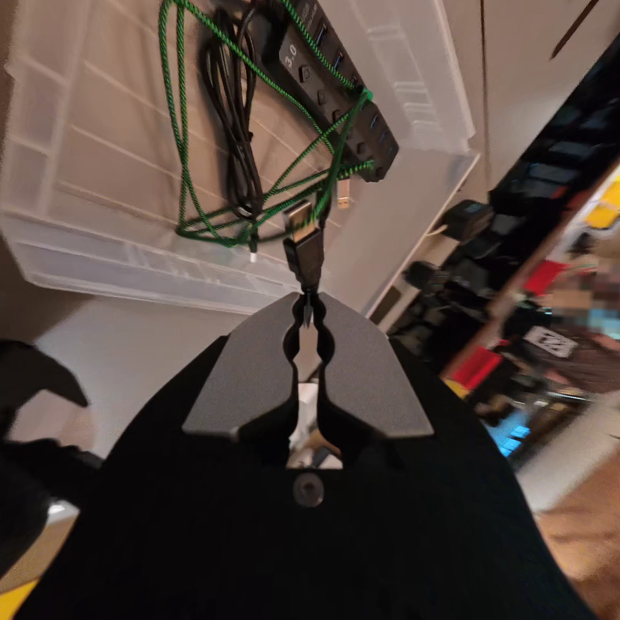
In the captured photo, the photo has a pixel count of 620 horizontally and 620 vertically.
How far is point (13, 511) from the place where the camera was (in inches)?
3.64

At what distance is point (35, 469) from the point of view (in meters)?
0.16

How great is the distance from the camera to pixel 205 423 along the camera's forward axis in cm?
6.6

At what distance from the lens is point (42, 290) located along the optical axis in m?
0.19

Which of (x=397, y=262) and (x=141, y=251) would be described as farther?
(x=397, y=262)

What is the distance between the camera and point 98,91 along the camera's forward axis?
0.508 feet

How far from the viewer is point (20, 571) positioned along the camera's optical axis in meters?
0.35

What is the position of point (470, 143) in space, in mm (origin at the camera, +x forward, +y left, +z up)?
(417, -257, 267)

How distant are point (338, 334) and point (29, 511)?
0.13 metres

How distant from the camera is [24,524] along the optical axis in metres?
0.08

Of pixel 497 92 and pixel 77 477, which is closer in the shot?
pixel 77 477

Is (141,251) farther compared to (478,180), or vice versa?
(478,180)

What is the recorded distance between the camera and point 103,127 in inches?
6.46

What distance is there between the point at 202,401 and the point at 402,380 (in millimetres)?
59

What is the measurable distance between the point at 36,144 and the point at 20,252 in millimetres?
54

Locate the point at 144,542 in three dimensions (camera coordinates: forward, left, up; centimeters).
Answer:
(4.3, 2.7, -3.9)

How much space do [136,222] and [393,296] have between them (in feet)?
1.58
